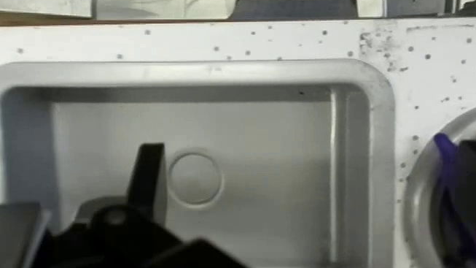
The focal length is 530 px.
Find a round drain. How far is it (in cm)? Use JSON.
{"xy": [194, 179], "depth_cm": 39.3}
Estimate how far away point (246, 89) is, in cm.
37.7
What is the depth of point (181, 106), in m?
0.381
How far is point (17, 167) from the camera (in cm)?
33.9
